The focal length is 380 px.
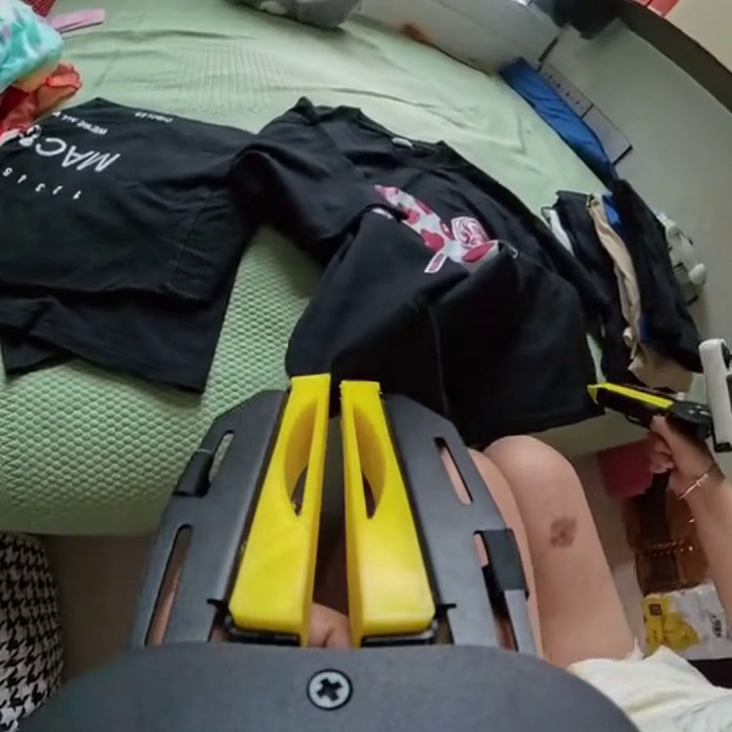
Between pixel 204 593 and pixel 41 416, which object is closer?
pixel 204 593

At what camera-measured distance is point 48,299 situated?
0.27 metres

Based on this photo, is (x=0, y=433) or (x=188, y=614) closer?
(x=188, y=614)

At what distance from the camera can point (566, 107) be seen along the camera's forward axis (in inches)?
53.54

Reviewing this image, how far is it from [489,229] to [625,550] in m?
1.37

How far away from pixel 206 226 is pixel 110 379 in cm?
18.2

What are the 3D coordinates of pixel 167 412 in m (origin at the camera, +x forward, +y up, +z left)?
(0.291, -0.037, 0.167)

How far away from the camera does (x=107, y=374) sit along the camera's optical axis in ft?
0.91

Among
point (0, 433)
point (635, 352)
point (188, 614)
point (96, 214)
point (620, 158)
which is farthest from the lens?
point (620, 158)

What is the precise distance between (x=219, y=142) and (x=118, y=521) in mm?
449

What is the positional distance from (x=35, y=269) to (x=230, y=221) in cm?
20.4

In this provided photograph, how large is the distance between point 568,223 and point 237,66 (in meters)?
0.72

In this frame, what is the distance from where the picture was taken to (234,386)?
32.4 centimetres

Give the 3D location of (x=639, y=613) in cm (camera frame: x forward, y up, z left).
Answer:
(108.8, -94.6, -112.3)

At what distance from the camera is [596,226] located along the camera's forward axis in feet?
2.12

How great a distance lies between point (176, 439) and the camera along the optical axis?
28.8 centimetres

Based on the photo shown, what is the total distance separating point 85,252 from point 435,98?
0.99 metres

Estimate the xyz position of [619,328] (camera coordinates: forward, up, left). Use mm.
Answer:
(590, 74, -446)

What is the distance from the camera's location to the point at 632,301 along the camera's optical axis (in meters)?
0.56

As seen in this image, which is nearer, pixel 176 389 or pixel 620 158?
pixel 176 389

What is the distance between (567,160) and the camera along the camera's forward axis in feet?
3.81

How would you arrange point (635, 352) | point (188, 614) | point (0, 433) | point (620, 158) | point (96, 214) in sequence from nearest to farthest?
point (188, 614)
point (0, 433)
point (96, 214)
point (635, 352)
point (620, 158)

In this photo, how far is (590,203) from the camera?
2.164ft
